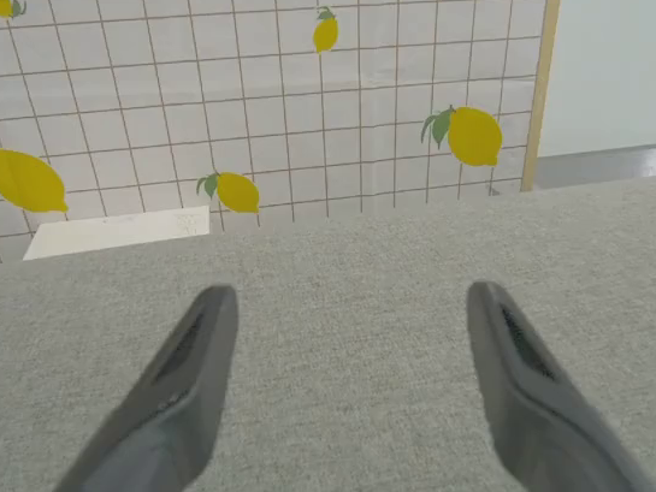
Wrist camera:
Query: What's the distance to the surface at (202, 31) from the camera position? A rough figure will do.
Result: 71 cm
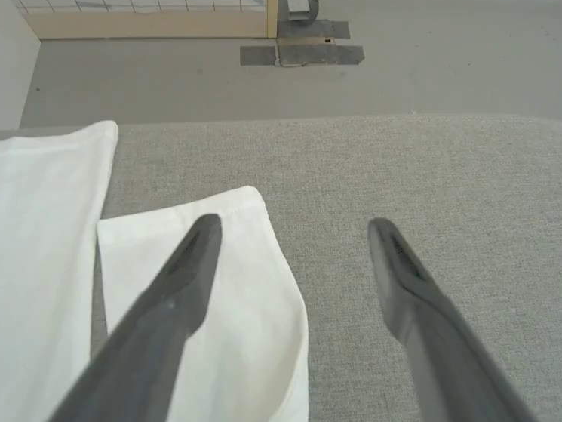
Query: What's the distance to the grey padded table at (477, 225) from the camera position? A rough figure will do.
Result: 24 cm
